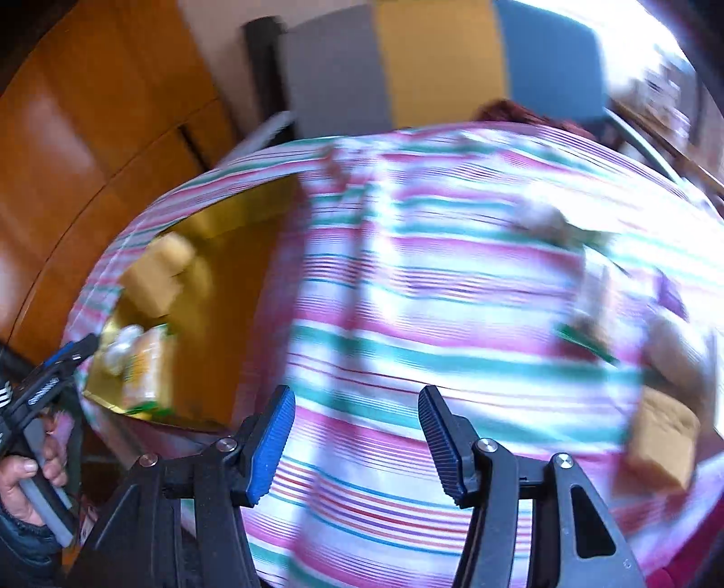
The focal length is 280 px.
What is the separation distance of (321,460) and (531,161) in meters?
0.42

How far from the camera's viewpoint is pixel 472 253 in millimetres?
228

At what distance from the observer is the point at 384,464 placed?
0.15 meters

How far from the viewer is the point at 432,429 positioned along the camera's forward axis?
9.2cm

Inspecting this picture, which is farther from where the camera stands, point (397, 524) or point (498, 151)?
point (498, 151)

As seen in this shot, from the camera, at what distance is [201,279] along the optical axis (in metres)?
0.31

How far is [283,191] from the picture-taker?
0.994 ft

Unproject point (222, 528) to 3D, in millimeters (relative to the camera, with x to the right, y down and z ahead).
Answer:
(-29, 47, 42)

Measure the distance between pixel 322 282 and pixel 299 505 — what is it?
0.603ft

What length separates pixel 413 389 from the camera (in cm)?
17.4

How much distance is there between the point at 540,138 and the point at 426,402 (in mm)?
428

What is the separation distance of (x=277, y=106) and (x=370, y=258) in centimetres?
105.0

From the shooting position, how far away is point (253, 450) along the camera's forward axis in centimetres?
7.2

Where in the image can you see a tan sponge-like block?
[663, 441]

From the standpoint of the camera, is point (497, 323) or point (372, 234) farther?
point (372, 234)

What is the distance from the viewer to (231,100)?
39.74 inches

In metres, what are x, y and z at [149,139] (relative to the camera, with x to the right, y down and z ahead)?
(-0.818, -0.697, 0.698)

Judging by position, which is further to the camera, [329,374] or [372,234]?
[372,234]
